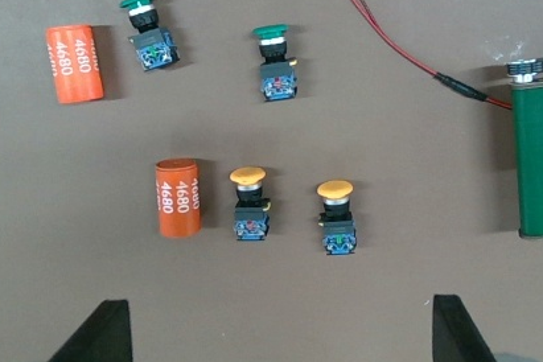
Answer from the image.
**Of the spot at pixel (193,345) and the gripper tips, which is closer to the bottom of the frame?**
The spot at pixel (193,345).

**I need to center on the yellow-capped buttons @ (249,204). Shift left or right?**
Left.

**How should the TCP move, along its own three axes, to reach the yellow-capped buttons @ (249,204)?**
Left: 66 mm / down: 71 mm / forward: 399 mm.

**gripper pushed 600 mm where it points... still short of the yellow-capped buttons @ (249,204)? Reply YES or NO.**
NO.

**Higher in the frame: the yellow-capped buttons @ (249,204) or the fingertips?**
The yellow-capped buttons @ (249,204).

